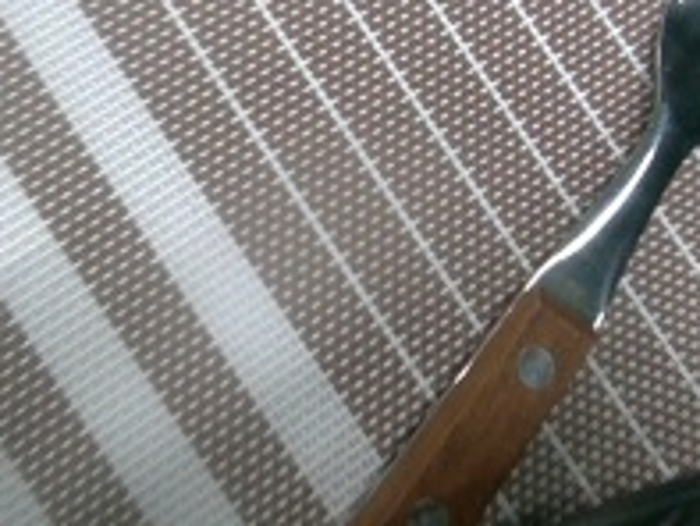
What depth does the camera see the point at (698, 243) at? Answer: approximately 5 inches
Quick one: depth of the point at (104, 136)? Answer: approximately 5 inches
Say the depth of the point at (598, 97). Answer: approximately 5 inches
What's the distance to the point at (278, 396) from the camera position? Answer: approximately 5 inches
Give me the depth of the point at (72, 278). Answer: approximately 4 inches
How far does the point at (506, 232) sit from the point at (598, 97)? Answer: approximately 1 inch
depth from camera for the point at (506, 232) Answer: approximately 5 inches
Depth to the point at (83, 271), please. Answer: approximately 4 inches
